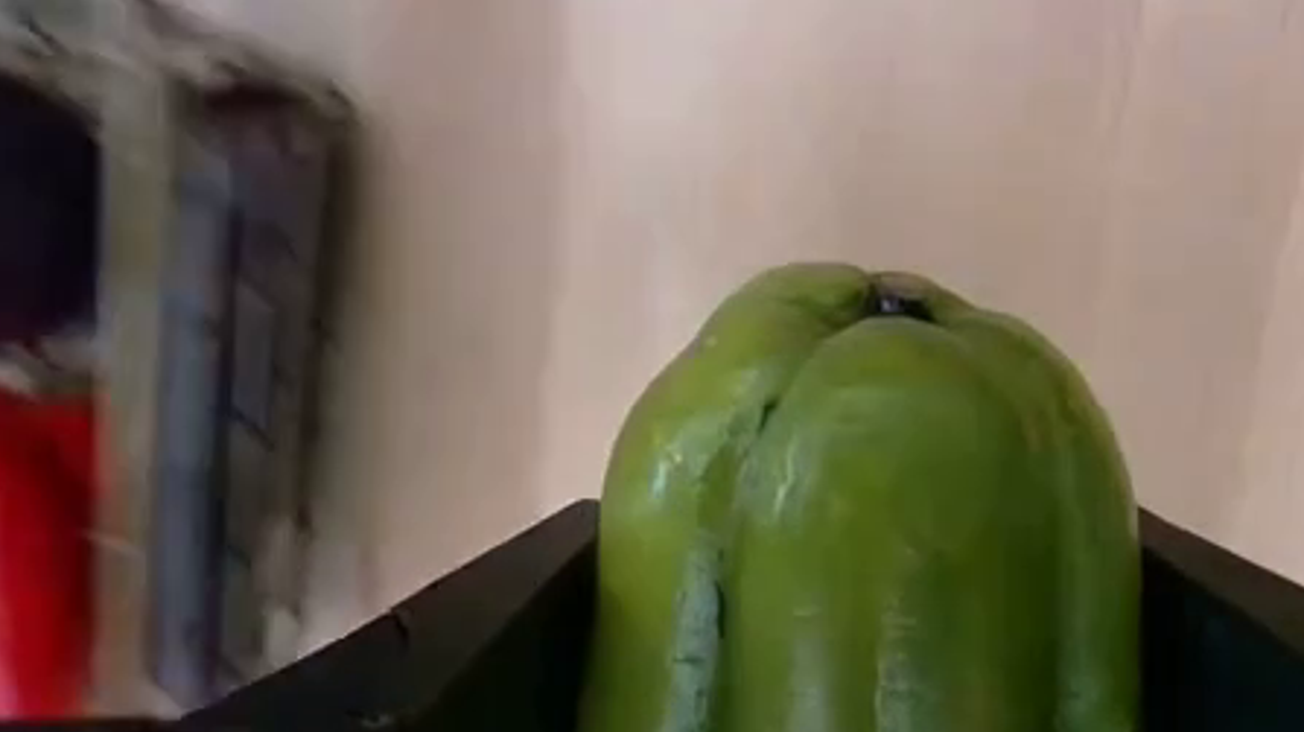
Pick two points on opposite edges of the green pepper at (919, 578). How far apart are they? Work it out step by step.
Actual span: about 4.8 cm
Edge pixels: (602, 578), (1139, 578)
Apparent span = 1139 - 602 = 537 px
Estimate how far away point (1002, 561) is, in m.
0.07
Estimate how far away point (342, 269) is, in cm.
24.8
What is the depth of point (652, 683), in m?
0.08
